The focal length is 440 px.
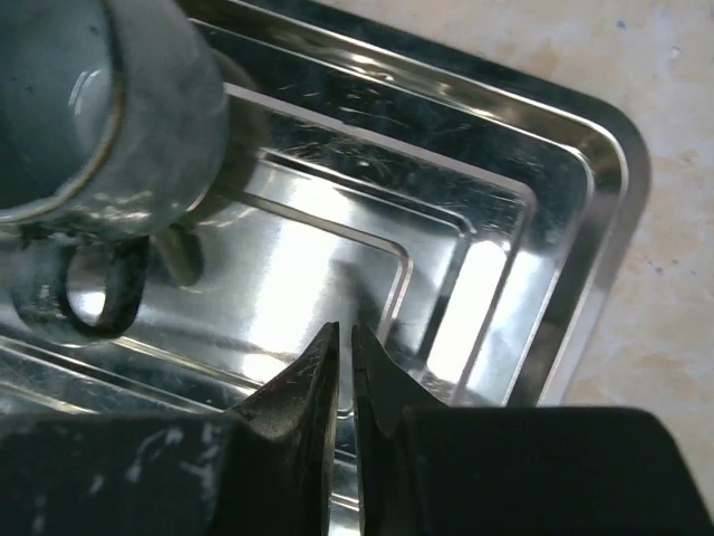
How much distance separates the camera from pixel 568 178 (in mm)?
192

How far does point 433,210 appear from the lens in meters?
0.197

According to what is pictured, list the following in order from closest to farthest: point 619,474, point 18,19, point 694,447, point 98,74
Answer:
point 619,474 → point 18,19 → point 98,74 → point 694,447

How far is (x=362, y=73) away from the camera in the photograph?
188mm

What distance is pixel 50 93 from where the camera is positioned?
183 mm

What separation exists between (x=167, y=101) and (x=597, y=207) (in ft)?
0.577

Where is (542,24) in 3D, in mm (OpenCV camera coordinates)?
(79, -105, 184)

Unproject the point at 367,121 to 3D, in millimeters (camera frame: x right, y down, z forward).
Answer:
(5, -66, 192)

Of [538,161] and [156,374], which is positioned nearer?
[538,161]

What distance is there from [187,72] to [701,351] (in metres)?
0.249

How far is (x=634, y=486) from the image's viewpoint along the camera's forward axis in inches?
1.21

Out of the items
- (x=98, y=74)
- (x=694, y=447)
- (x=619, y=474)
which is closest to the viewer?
(x=619, y=474)

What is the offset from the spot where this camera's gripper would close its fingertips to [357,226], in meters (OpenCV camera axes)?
(0.004, -0.041, 0.051)

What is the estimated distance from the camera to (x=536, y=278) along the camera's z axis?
19.9 cm

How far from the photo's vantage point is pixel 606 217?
18.7cm

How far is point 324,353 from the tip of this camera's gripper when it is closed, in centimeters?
3.9

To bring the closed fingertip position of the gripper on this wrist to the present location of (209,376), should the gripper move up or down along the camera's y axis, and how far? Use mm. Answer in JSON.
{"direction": "down", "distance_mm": 31}

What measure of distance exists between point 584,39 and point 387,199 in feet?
0.352

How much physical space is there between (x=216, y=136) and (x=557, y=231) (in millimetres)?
151

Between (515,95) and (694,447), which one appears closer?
(515,95)

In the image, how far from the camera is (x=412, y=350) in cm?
20.7

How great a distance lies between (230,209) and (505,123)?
0.129m

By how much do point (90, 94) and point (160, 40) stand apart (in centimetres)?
8.1

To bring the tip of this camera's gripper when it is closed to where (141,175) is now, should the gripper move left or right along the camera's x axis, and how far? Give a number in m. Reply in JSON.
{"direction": "left", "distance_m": 0.065}

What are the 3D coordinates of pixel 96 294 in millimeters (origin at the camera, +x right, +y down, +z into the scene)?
(-126, 11, 209)

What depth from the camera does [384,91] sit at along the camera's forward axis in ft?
0.623

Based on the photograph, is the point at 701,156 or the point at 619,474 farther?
the point at 701,156
